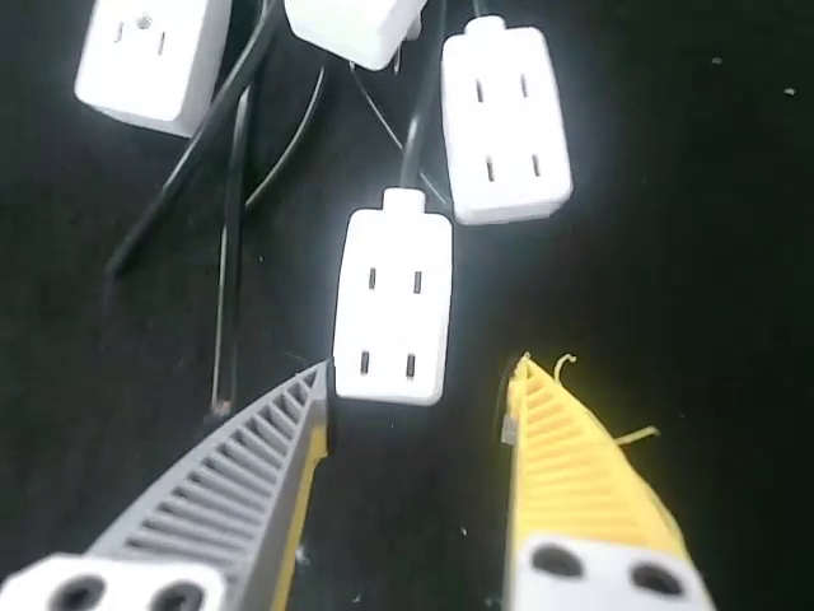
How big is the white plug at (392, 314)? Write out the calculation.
Physical size ≈ 5.7 cm
Opposite edges: (385, 401), (403, 188)
Apparent size = √((403 − 385)² + (401 − 188)²) = 214 px
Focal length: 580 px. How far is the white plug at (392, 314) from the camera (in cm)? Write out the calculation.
Distance = focal length × physical size / apparent size = 580 × 5.7 / 214 = 15.4 cm
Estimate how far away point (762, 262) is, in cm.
16.6
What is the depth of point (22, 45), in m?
0.176
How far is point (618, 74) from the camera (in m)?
0.170
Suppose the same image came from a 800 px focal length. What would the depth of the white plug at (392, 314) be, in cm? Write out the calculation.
Distance = focal length × physical size / apparent size = 800 × 5.7 / 214 = 21.3 cm
